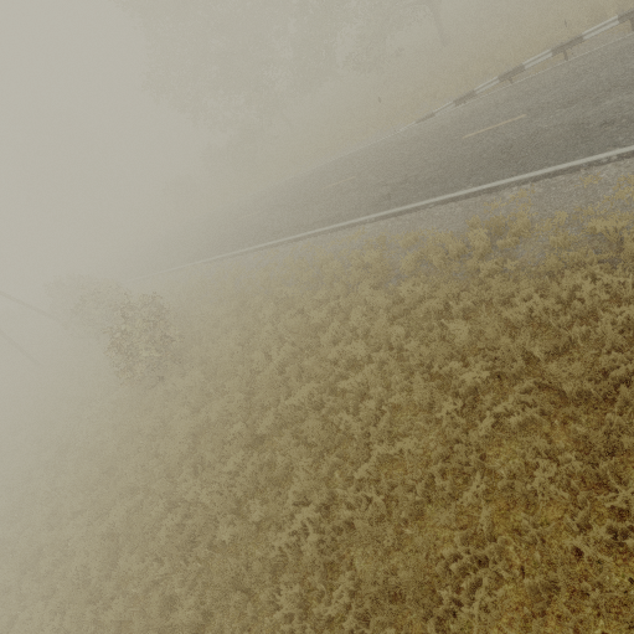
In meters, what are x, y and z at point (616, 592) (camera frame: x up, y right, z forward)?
(-3.28, 3.57, 4.87)

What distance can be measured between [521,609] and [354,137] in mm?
22865

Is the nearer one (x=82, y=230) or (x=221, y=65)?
(x=221, y=65)

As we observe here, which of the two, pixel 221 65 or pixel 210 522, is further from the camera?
pixel 221 65

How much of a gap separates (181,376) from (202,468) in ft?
17.1

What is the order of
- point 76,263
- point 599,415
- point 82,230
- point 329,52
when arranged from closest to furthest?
1. point 599,415
2. point 329,52
3. point 76,263
4. point 82,230

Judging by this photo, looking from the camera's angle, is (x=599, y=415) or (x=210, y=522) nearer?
(x=599, y=415)

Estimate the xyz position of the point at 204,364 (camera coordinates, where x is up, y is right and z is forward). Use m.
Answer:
(-1.78, -4.35, 15.39)

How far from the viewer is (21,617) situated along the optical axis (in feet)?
35.5

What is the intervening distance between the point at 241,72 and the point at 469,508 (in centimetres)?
3039

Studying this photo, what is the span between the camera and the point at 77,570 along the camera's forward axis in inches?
433

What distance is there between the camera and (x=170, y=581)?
28.8 feet

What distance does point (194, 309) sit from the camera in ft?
62.5

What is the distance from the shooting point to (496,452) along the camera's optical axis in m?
6.96

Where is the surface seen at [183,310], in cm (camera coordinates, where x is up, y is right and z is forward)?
(35, -667, 1978)

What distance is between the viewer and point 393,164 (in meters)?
16.8

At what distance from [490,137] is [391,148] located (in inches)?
222

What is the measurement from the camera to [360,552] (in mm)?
7171

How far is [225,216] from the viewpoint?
2759 cm

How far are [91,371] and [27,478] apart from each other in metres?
5.57

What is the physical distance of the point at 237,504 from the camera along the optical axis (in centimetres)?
949

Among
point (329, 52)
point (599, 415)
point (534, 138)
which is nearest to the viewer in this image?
point (599, 415)
